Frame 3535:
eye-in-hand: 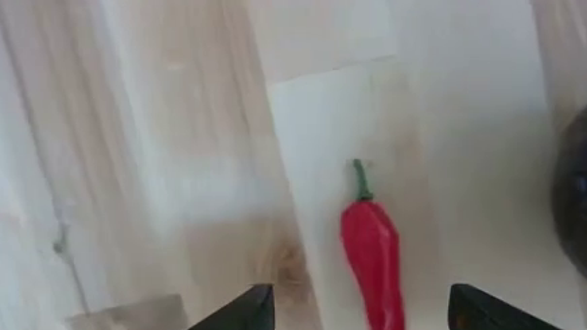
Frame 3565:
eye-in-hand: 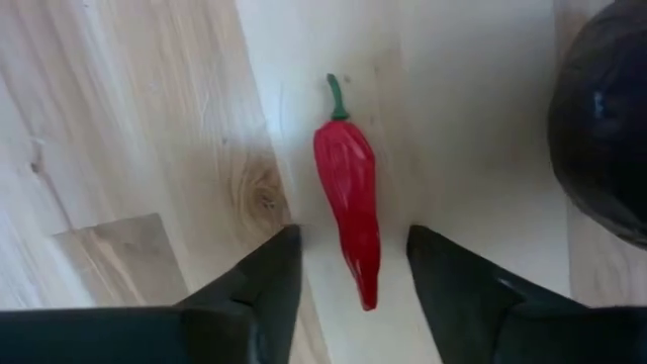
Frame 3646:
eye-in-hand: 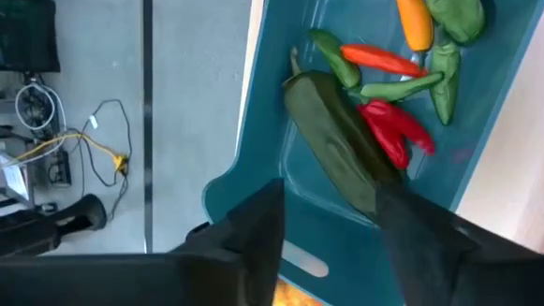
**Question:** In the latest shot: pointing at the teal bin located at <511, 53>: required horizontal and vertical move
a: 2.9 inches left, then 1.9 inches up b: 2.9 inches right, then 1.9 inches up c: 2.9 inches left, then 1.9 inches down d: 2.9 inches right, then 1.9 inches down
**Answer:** b

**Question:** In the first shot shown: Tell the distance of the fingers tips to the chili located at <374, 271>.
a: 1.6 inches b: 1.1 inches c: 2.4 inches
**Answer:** b

